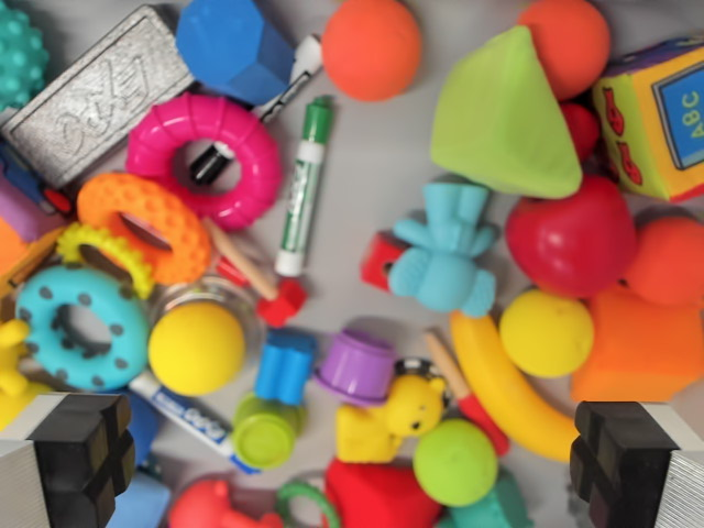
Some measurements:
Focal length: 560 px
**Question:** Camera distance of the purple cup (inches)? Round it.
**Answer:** Roughly 15 in.

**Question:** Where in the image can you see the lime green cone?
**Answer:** (501,116)

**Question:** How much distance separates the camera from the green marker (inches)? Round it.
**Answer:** Roughly 15 in.

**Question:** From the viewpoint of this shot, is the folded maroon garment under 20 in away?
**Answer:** I don't see any folded maroon garment in this image.

